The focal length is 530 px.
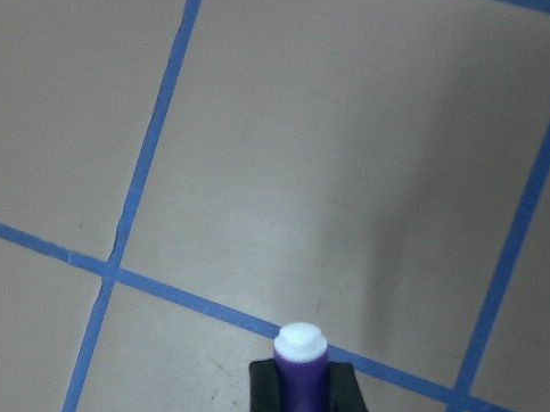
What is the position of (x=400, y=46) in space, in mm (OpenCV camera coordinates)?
(82, -105, 350)

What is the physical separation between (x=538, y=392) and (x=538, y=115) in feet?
0.568

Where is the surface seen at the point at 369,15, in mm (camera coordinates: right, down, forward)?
(63, -127, 353)

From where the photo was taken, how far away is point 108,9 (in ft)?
1.253

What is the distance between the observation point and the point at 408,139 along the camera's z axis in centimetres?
34.8

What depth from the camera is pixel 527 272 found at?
33.5cm

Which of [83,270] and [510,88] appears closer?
[510,88]

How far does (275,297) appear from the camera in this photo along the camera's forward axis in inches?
14.15

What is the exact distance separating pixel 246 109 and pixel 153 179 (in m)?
0.083

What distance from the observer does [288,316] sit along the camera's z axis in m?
0.358

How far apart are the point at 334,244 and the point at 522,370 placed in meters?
0.140

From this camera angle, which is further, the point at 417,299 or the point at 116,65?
the point at 116,65

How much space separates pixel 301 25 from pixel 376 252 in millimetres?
161

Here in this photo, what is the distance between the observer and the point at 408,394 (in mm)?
345

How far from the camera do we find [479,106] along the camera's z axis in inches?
13.44

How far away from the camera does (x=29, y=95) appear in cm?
39.1

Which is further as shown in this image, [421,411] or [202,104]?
[202,104]

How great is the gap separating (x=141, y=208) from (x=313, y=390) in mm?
260

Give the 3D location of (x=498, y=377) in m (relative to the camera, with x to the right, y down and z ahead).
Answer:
(0.141, 0.108, 0.337)

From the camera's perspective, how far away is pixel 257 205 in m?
0.363
